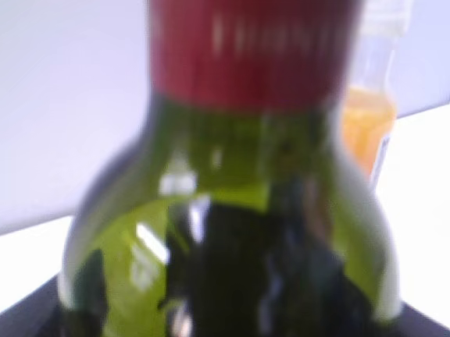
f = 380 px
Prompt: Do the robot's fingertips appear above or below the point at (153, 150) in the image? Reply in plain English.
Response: The robot's fingertips appear below the point at (153, 150) in the image.

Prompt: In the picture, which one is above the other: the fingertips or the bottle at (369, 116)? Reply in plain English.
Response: The bottle at (369, 116) appears above the fingertips in the picture.

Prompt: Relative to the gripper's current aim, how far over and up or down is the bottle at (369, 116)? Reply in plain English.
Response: That's 8.4 centimetres to the right and 3.1 centimetres up.

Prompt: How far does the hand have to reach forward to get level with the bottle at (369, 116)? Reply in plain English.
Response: The bottle at (369, 116) is 9.7 centimetres ahead.

